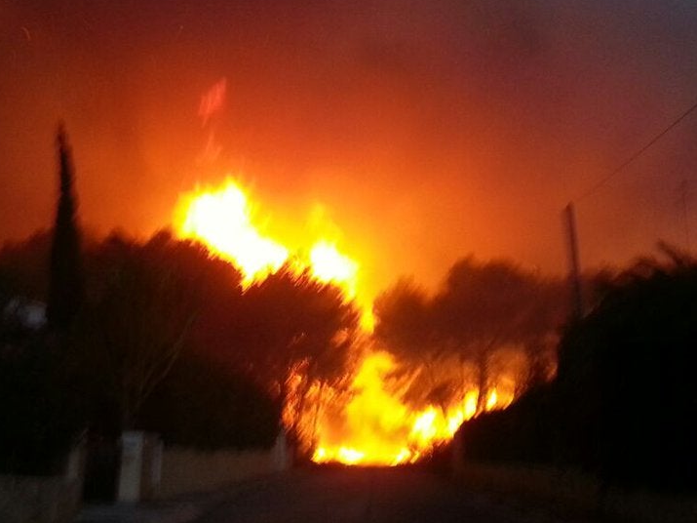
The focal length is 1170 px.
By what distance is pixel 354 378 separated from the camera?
2762 inches

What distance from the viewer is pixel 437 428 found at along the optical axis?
77317 millimetres

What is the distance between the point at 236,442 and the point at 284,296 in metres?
13.0

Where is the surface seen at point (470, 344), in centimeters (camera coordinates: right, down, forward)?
(624, 427, 6054)

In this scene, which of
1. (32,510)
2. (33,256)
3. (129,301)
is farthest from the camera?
(33,256)

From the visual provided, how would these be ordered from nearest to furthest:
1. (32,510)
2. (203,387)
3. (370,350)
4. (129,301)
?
(32,510)
(129,301)
(203,387)
(370,350)

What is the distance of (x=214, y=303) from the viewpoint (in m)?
43.9

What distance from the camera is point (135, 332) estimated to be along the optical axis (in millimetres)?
28150

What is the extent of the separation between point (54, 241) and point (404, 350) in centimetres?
3252

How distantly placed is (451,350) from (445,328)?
1.50 m

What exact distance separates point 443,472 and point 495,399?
257 inches

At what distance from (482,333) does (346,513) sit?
36.1 metres

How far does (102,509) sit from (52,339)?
3.71 m

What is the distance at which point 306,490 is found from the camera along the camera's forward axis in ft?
120

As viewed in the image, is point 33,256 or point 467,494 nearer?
point 467,494

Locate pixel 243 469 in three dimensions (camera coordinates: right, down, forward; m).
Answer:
(-4.03, 7.97, 45.03)

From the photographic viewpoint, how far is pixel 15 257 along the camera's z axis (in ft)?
132

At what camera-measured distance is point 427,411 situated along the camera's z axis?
75.8 m

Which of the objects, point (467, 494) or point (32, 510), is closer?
point (32, 510)

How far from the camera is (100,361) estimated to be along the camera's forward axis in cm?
2778

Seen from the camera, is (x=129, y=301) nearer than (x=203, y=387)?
Yes

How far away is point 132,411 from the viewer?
92.2 ft

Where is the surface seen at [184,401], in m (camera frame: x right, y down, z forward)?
(-4.39, 3.75, 31.41)
